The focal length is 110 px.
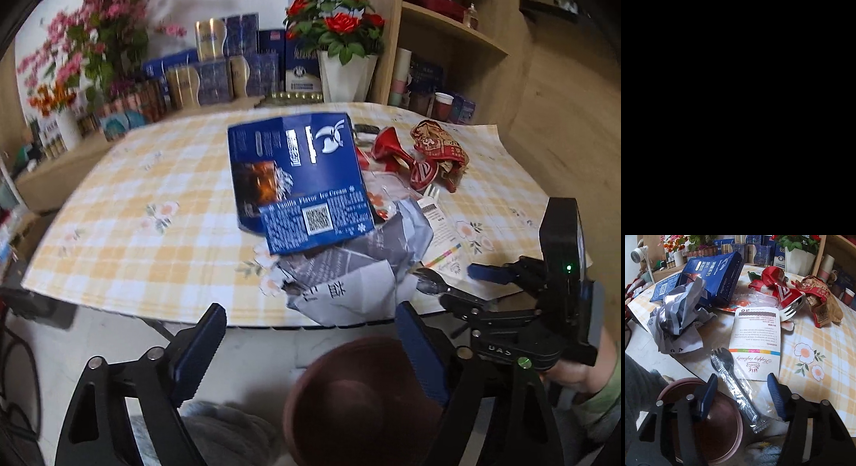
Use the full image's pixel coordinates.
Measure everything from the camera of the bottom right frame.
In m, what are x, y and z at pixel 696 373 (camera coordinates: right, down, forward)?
(-0.057, 0.030, 0.132)

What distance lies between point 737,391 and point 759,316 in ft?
0.357

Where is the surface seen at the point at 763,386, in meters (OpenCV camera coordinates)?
(0.027, 0.044, 0.125)

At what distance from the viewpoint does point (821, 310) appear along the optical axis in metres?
0.170

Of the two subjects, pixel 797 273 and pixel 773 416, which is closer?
pixel 773 416

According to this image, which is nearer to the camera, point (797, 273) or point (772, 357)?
point (772, 357)

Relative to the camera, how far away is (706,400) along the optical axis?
75 millimetres

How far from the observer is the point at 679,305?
9.5 cm

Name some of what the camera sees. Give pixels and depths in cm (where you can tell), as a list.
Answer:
- table [837, 348]: 16.2 cm
- black spork [732, 382]: 12.8 cm
- brown bin [722, 424]

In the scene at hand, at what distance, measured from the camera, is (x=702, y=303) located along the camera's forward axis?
15.3 cm

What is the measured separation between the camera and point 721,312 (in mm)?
201

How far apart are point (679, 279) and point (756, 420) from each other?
199mm

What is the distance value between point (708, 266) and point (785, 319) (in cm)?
21.5

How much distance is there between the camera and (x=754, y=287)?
234 millimetres

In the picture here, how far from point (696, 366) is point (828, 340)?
0.813 feet

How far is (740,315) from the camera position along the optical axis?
16.4 centimetres

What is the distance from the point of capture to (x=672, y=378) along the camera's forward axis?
0.617m

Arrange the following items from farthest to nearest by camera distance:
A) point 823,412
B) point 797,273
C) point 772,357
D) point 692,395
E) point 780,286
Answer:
point 797,273 > point 780,286 > point 772,357 > point 692,395 > point 823,412
